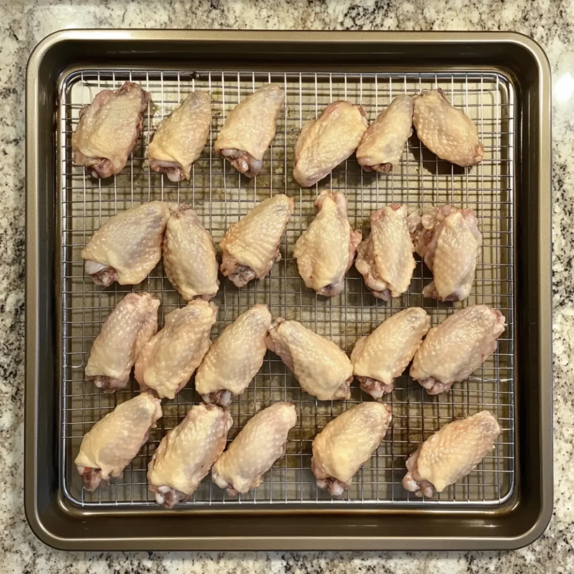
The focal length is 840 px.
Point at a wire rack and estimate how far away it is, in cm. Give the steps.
Pixel: (285, 279)
Edges: (61, 238), (512, 314)
Size in the image = √((512 − 61)² + (314 − 238)²) = 457 px
Physical size ≈ 37.0 cm
Distance from the camera = focal length × physical size ÷ size in the image = 840 × 37.0 ÷ 457 = 68.0 cm
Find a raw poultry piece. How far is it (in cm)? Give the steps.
Pixel: (327, 246)
Edges: (319, 294), (334, 192)
Size in the image = √((334 − 319)² + (294 − 192)²) = 103 px
Physical size ≈ 8.0 cm
Distance from the camera = focal length × physical size ÷ size in the image = 840 × 8.0 ÷ 103 = 65.2 cm
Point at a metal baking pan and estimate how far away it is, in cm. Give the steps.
Pixel: (342, 319)
Edges: (29, 94), (551, 476)
Size in the image = √((551 − 29)² + (476 − 94)²) = 647 px
Physical size ≈ 52.0 cm
Distance from the camera = focal length × physical size ÷ size in the image = 840 × 52.0 ÷ 647 = 67.5 cm
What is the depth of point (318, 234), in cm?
65.1
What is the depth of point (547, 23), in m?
0.682
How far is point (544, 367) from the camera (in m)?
0.651
